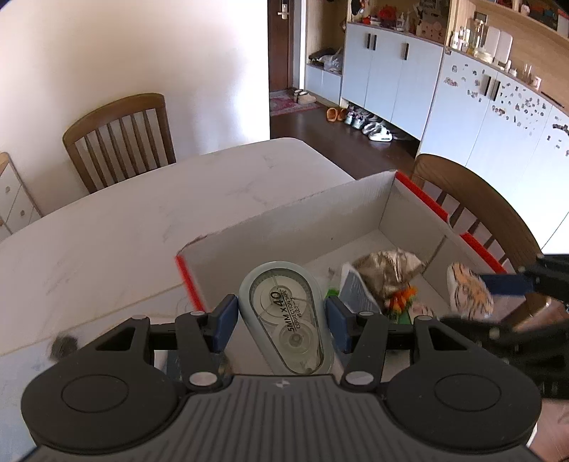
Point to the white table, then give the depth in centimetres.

[125, 220], 40.1 cm

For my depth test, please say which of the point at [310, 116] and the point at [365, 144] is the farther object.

The point at [310, 116] sits farther back.

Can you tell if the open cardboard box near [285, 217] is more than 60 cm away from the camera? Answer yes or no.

No.

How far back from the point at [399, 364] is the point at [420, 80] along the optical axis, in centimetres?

Close to 125.1 cm.

